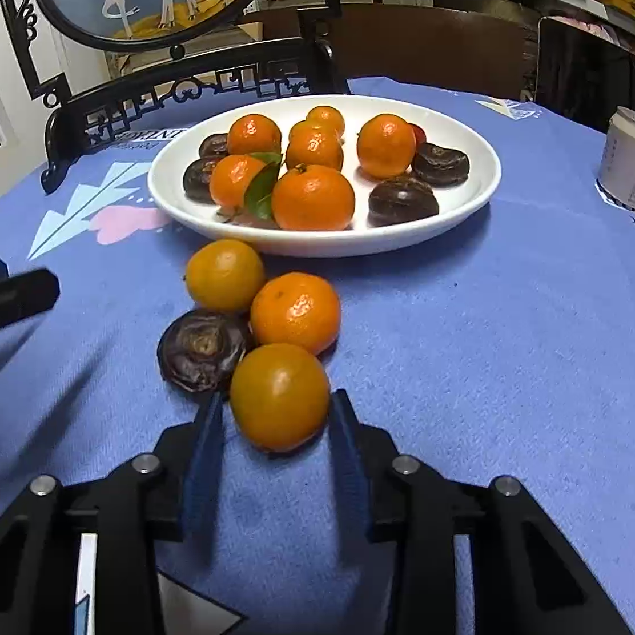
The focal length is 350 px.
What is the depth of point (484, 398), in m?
0.124
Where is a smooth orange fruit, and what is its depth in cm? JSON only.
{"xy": [278, 396], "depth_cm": 10.8}
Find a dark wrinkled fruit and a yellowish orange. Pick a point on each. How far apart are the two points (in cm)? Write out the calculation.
Dark wrinkled fruit: pixel (201, 348), depth ≈ 13.8 cm
Yellowish orange: pixel (225, 274), depth ≈ 15.1 cm
Offset in the image plane ≈ 3.2 cm
Depth offset = 15.1 - 13.8 = 1.3 cm
Total distance = sqrt(offset in the image plane^2 + depth offset^2) = sqrt(3.2^2 + 1.3^2) = 3.5 cm
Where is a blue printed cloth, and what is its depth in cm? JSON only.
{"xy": [501, 374], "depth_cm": 12.9}
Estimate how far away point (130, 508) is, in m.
0.060
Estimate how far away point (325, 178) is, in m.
0.170
